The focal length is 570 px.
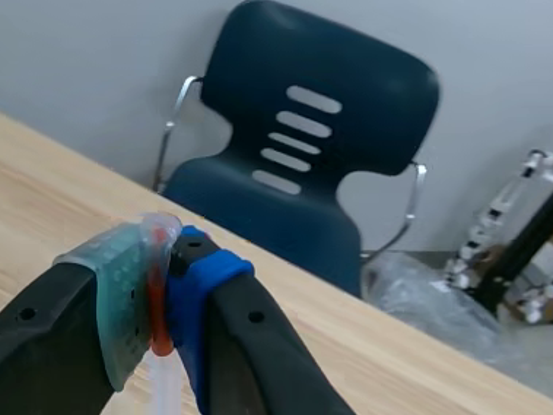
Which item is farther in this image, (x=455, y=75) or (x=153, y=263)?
(x=455, y=75)

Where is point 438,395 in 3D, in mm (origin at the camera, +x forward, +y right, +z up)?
(541, 150, -175)

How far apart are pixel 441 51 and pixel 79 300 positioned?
142.9 cm

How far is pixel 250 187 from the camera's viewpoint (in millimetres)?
1231

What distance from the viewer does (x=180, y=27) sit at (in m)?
1.138

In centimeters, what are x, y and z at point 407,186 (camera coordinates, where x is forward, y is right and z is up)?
(169.3, 37.1, 5.9)

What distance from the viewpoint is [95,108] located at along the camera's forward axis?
1193 mm

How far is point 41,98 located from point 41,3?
0.649 feet

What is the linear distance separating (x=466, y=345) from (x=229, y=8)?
3.706ft

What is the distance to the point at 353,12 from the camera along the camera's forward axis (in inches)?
49.27

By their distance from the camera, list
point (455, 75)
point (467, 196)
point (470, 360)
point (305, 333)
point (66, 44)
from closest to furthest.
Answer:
point (305, 333), point (470, 360), point (66, 44), point (455, 75), point (467, 196)

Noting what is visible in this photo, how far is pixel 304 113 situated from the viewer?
1.166m

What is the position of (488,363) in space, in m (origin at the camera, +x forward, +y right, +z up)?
(1.648, 0.590, -0.438)

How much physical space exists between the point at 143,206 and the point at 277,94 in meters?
0.600

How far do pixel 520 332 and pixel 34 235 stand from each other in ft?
5.824

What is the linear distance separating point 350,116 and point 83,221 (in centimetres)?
71.1

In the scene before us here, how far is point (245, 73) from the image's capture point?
110.1 centimetres

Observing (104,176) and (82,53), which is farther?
(82,53)

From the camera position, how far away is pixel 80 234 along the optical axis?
53.0 centimetres

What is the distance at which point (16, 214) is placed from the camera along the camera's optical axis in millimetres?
518

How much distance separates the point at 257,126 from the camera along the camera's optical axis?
3.907 feet

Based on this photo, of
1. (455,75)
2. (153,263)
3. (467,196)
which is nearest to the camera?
(153,263)

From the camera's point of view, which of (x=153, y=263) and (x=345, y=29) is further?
(x=345, y=29)
